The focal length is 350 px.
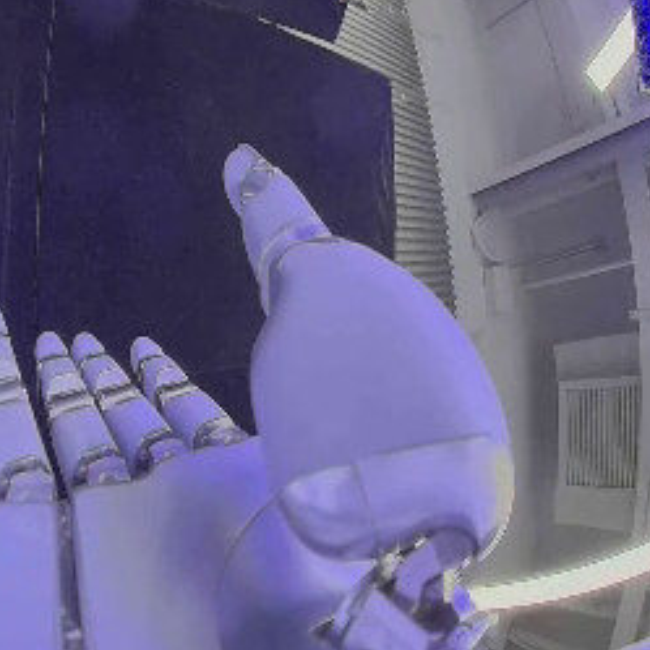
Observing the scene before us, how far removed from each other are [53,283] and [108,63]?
42.2 centimetres

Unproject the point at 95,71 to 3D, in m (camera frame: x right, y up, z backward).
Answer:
(-0.502, 0.439, -0.573)

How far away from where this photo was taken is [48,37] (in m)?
0.486

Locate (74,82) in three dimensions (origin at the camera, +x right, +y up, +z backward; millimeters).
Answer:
(-540, 410, -549)

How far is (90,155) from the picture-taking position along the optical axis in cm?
60.6

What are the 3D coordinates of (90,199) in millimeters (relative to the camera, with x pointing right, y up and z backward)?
(-506, 203, -623)

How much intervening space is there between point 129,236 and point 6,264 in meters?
0.283

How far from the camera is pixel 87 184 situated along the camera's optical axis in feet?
2.011

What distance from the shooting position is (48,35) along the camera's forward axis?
19.08 inches

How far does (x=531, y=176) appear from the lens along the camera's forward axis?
172.4 centimetres

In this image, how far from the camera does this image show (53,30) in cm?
48.7

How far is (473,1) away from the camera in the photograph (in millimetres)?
2157

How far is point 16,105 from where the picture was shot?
47.9 centimetres

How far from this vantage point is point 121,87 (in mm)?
617
